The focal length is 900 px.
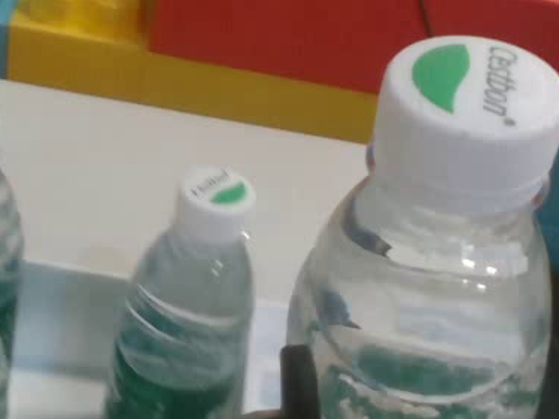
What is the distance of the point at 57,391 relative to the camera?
0.493 m

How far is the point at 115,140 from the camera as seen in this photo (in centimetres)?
69.4

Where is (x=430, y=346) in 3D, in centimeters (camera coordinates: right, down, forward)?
(2.7, 2.5, 16.2)

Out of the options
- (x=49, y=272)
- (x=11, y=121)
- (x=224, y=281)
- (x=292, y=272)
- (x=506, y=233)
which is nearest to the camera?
(x=506, y=233)

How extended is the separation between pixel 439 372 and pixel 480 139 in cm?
4.5

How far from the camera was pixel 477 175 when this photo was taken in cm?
14.8

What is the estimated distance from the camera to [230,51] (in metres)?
1.012

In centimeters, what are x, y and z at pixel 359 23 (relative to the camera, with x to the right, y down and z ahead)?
(8.9, -20.6, 100.5)

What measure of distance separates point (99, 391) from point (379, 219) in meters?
0.371

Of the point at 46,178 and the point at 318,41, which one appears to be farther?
the point at 318,41

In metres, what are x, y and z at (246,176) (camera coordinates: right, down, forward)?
(-0.026, -0.026, 0.700)

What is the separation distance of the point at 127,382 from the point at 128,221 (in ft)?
0.767

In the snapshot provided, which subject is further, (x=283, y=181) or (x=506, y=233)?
(x=283, y=181)

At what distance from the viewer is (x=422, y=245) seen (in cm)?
16.0

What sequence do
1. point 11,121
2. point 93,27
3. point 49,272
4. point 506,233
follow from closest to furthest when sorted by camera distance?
1. point 506,233
2. point 49,272
3. point 11,121
4. point 93,27

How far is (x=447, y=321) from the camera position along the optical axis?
16.1 cm

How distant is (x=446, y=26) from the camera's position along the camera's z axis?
1.020 metres

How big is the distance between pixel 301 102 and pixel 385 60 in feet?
0.349

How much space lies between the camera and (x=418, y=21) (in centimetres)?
101.1

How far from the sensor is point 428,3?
1.002 m

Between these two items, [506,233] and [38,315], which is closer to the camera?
[506,233]

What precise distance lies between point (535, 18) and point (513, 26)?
2.5 cm

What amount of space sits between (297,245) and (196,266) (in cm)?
28.0
